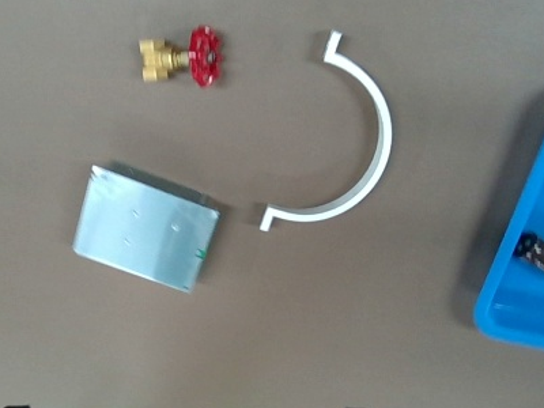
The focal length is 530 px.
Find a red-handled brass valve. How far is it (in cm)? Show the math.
Location: (163, 57)
Edges: (143, 62), (221, 54)
Size in the image = √((221 − 143)² + (62 − 54)²) = 78 px
Physical size ≈ 7.2 cm
Depth = focal length × physical size / size in the image = 530 × 7.2 / 78 = 48.9 cm
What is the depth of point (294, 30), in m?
0.480
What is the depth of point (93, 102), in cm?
52.4
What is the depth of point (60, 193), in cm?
56.5
